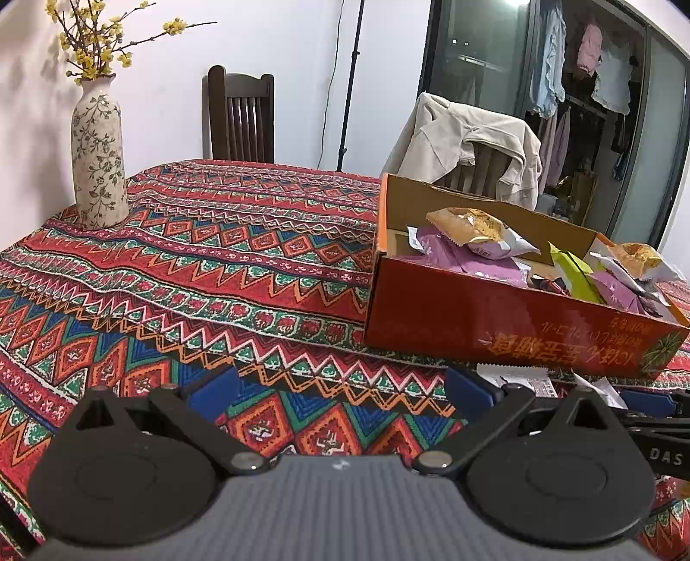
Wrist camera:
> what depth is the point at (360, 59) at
Roughly 1410 millimetres from the viewpoint.
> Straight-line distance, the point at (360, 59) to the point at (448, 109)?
Close to 787 millimetres.
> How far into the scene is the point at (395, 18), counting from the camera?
About 1290 millimetres from the camera.
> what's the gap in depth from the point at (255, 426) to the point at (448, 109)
It's 814 millimetres deeper.
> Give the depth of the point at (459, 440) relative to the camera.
That's 66 millimetres.
